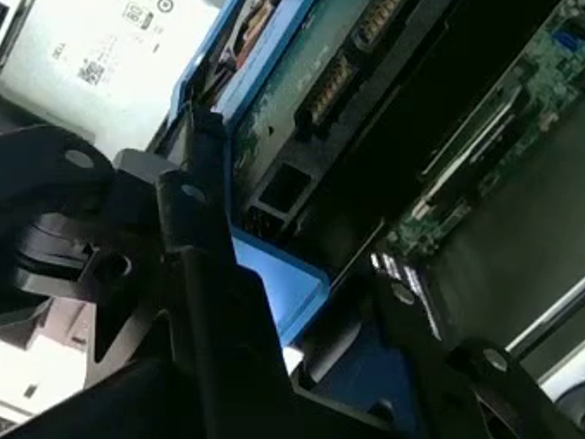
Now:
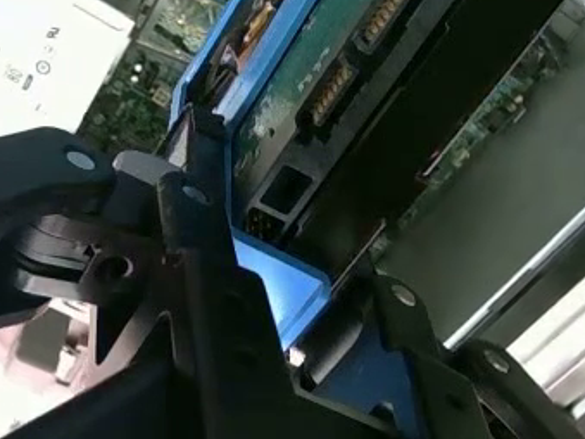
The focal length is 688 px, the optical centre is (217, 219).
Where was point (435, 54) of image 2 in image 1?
moved
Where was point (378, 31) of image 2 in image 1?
moved
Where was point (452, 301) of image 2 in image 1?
[558, 262]
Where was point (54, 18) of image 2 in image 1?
out of view
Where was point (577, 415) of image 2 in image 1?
out of view
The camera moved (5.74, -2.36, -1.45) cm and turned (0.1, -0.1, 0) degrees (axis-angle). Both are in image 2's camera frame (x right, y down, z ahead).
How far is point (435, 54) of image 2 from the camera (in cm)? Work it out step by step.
Same point in image 1: it moved, so can't triangulate
Depth by eye ≈ 11.5 cm
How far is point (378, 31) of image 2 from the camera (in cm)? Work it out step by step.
Same point in image 1: it moved, so can't triangulate
Depth by eye ≈ 11.6 cm
